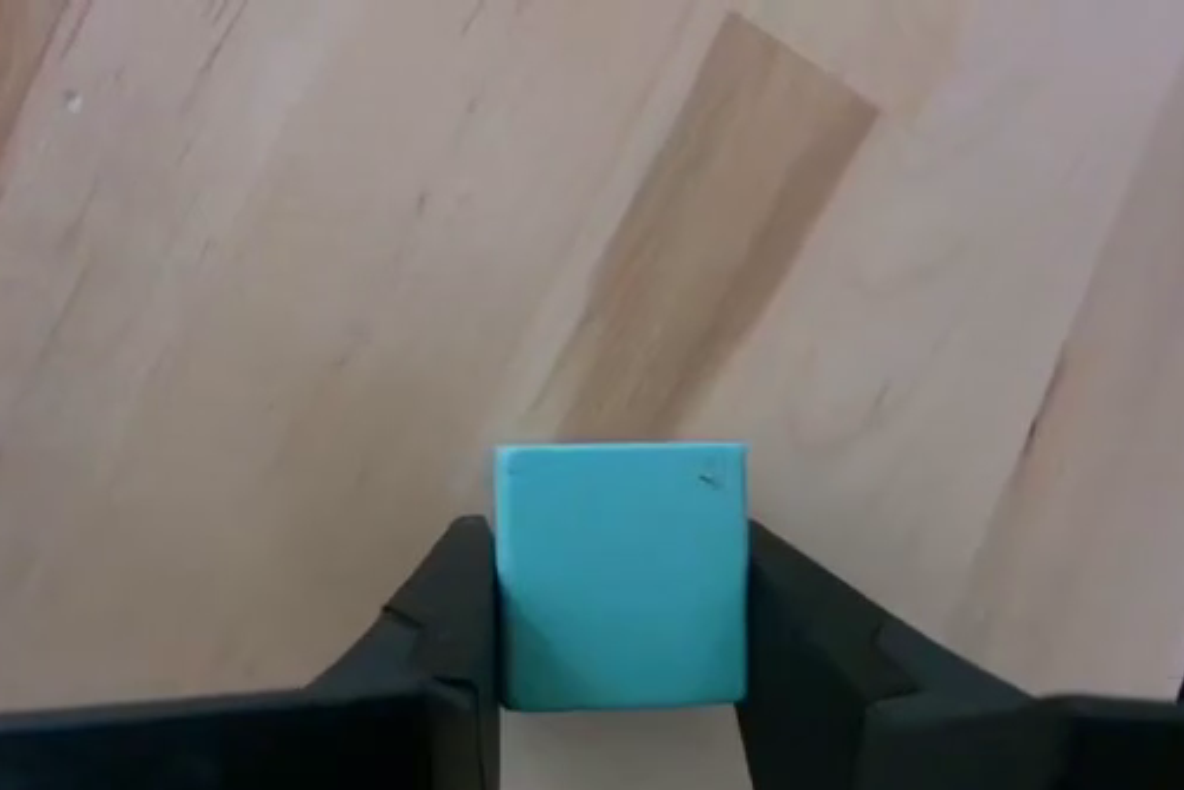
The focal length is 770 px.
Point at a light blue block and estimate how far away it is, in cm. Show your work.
Location: (619, 515)
Endpoints: (619, 443), (626, 707)
Size in the image = √((626 - 619)² + (707 - 443)²) = 264 px
True size ≈ 3.0 cm
Depth = focal length × true size / size in the image = 770 × 3.0 / 264 = 8.8 cm
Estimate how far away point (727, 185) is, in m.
0.124
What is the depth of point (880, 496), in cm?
13.0
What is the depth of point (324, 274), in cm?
11.1
